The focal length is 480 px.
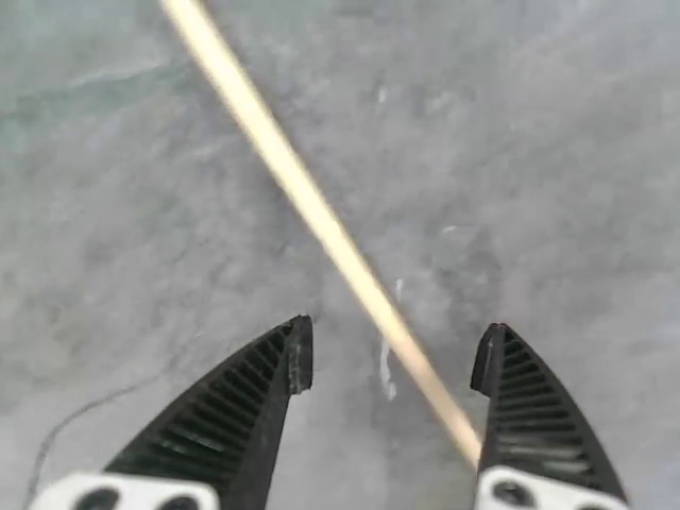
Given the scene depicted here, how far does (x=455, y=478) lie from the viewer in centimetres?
18.0

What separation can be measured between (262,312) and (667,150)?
11.7 cm

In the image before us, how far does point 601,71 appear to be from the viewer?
0.374 ft

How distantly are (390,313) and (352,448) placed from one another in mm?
58

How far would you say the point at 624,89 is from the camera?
0.380ft

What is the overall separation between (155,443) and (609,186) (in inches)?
4.84

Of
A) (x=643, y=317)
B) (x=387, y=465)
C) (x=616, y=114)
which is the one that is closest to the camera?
(x=616, y=114)

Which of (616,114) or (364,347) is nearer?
(616,114)

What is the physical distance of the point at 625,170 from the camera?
0.125 metres

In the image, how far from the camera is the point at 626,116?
11.9 cm

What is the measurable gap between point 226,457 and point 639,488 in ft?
0.561

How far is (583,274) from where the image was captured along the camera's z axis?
0.139m

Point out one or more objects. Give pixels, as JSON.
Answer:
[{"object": "single chopstick", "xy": [267, 149]}]

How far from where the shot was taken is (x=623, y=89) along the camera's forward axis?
116 mm

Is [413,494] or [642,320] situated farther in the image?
[413,494]

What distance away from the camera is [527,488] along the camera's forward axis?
0.076 m

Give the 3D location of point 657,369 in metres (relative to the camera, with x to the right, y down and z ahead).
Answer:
(0.102, 0.038, 0.152)

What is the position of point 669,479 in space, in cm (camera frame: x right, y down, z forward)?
(12.5, 8.5, 17.7)
